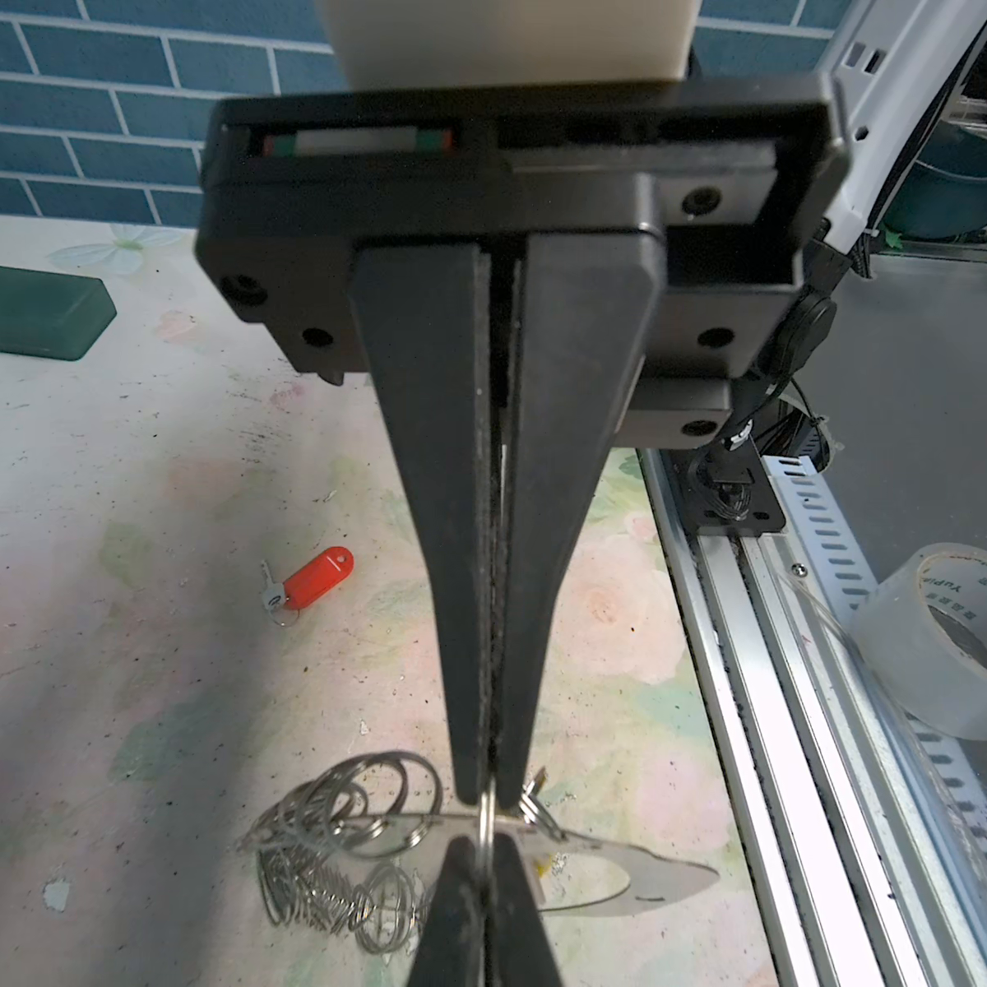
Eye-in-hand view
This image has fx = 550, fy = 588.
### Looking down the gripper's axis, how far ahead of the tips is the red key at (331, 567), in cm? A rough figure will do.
23

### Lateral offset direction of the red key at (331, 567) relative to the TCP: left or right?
left

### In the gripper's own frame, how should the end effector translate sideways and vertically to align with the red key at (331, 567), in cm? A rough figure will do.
left by 8, down by 7

